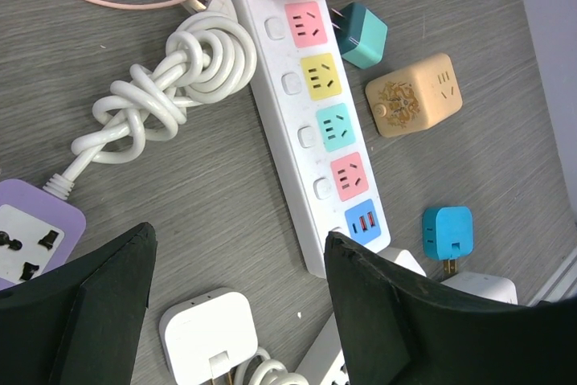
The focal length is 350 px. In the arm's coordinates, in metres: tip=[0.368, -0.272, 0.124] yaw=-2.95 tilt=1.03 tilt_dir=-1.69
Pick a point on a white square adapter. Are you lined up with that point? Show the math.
White square adapter: pixel (207, 329)
Going straight down, the gripper lands at: (170, 230)
Offset right in the picture ≈ 0.023 m
Offset up in the picture ≈ -0.069 m
Picture right, in the arm's axes = (cos(yaw), sin(yaw)) = (cos(-2.95), sin(-2.95)) = (-0.982, -0.190)
Picture up, in the arm's axes = (-sin(yaw), cos(yaw)) = (0.190, -0.982)
Move = offset right × picture right + offset up × picture up = 0.023 × (-0.982, -0.190) + (-0.069) × (0.190, -0.982) = (-0.036, 0.063) m
Target = tip + move = (0.368, -0.272) + (-0.036, 0.063) = (0.332, -0.209) m
Distance to move = √((-0.036)² + 0.063²) = 0.073 m
Lined up (within 0.02 m)? 0.073 ≥ 0.02, so no
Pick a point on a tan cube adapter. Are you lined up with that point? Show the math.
Tan cube adapter: pixel (413, 96)
Going straight down, the gripper lands at: (170, 230)
Offset right in the picture ≈ 0.194 m
Offset up in the picture ≈ 0.114 m
Picture right, in the arm's axes = (cos(yaw), sin(yaw)) = (cos(-2.95), sin(-2.95)) = (-0.982, -0.190)
Picture up, in the arm's axes = (-sin(yaw), cos(yaw)) = (0.190, -0.982)
Move = offset right × picture right + offset up × picture up = 0.194 × (-0.982, -0.190) + 0.114 × (0.190, -0.982) = (-0.169, -0.149) m
Target = tip + move = (0.368, -0.272) + (-0.169, -0.149) = (0.199, -0.421) m
Distance to move = √((-0.169)² + (-0.149)²) = 0.225 m
Lined up (within 0.02 m)? 0.225 ≥ 0.02, so no
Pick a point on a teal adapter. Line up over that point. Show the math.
Teal adapter: pixel (446, 220)
Going straight down, the gripper lands at: (170, 230)
Offset right in the picture ≈ 0.291 m
Offset up in the picture ≈ 0.008 m
Picture right, in the arm's axes = (cos(yaw), sin(yaw)) = (cos(-2.95), sin(-2.95)) = (-0.982, -0.190)
Picture up, in the arm's axes = (-sin(yaw), cos(yaw)) = (0.190, -0.982)
Move = offset right × picture right + offset up × picture up = 0.291 × (-0.982, -0.190) + 0.008 × (0.190, -0.982) = (-0.284, -0.063) m
Target = tip + move = (0.368, -0.272) + (-0.284, -0.063) = (0.084, -0.335) m
Distance to move = √((-0.284)² + (-0.063)²) = 0.291 m
Lined up before the move (within 0.02 m)? 0.291 ≥ 0.02, so no
